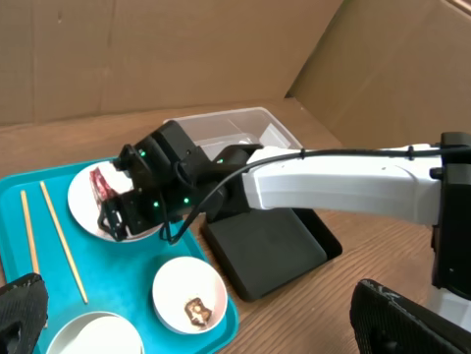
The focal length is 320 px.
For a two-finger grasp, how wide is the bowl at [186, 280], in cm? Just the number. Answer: 12.1
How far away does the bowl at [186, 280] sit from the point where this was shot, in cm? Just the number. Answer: 52.8
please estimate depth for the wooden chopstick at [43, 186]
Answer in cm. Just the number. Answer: 58.0
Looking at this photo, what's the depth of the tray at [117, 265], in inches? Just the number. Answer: 20.8
